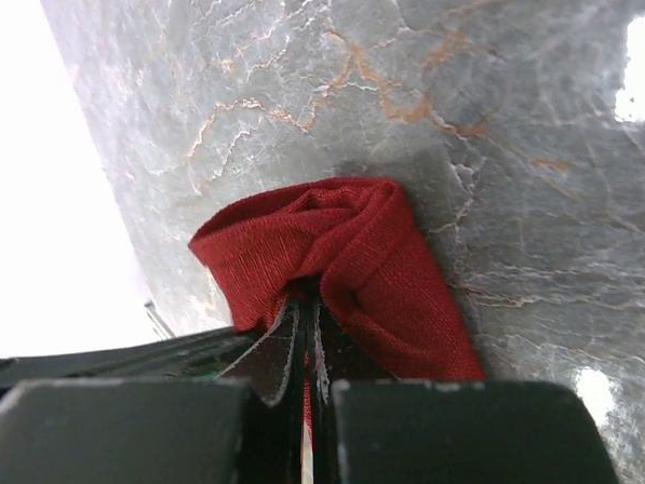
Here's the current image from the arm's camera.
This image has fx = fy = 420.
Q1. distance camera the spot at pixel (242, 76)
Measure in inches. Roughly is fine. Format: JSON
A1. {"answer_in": 7}

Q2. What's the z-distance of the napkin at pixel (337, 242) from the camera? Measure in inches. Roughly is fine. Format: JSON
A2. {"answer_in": 5}

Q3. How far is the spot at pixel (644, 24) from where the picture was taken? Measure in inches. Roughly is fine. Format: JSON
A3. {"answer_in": 3}

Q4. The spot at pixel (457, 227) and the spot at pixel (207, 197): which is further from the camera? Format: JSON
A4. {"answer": "spot at pixel (207, 197)"}

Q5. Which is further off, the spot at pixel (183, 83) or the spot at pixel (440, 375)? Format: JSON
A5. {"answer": "spot at pixel (183, 83)"}

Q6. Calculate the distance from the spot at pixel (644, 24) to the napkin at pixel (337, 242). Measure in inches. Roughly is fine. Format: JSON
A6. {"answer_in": 3}

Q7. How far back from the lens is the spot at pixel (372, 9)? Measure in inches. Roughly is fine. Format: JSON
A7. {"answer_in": 4}

